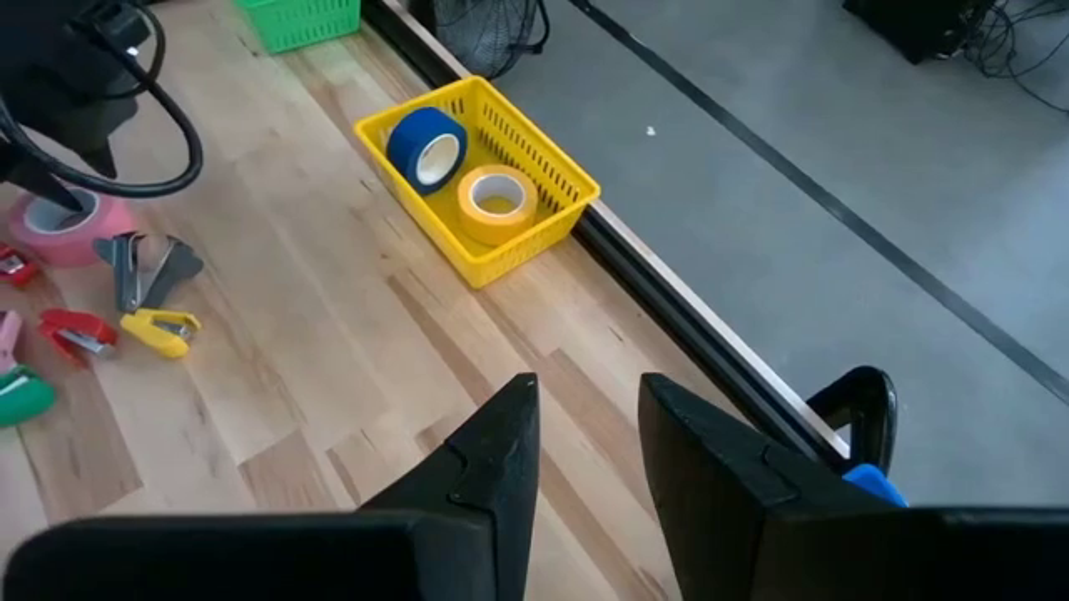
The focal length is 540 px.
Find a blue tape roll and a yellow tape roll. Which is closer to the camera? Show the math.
Blue tape roll: at (428, 136), depth ≈ 38.5 cm
Yellow tape roll: at (495, 192), depth ≈ 42.7 cm
Comparison: 38.5 < 42.7
Closer: blue tape roll
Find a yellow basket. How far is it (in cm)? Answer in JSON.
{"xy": [510, 142], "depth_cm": 43.1}
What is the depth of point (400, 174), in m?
0.394
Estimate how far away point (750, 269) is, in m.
1.567
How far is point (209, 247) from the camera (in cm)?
38.5
